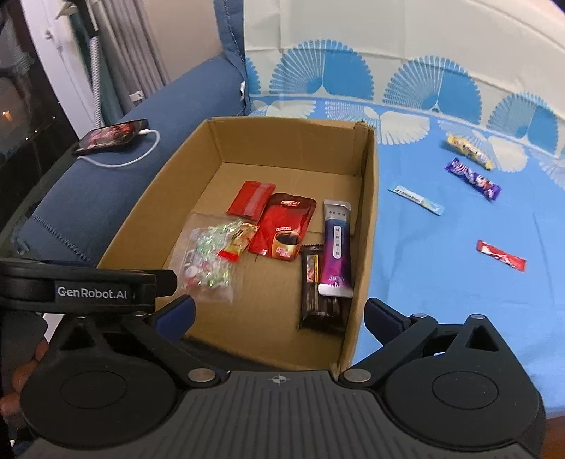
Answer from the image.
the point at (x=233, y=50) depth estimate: 58.1cm
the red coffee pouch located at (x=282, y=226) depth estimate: 37.5cm
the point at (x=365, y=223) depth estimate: 28.0cm
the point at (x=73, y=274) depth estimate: 8.1cm
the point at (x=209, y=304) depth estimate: 32.0cm
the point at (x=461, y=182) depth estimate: 42.7cm
